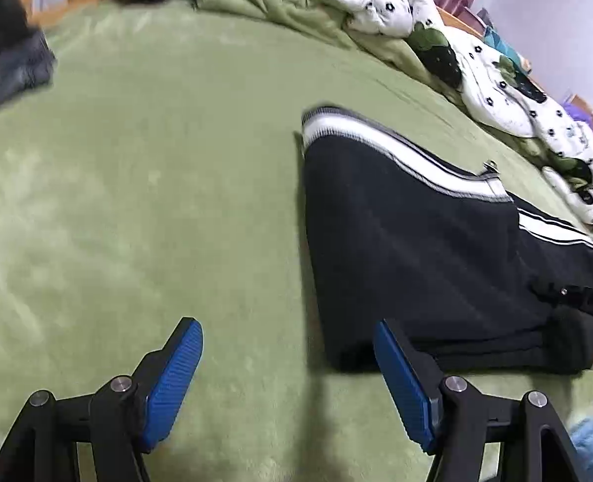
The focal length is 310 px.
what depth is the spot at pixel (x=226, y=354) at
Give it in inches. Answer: 5.9 in
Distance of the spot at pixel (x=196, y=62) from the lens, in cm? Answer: 37.0 cm
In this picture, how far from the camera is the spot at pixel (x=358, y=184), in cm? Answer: 22.5 cm
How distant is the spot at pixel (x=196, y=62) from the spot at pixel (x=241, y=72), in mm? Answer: 70 mm
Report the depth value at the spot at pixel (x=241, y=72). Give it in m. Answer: 0.381 m
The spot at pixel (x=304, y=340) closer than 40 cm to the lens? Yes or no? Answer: yes
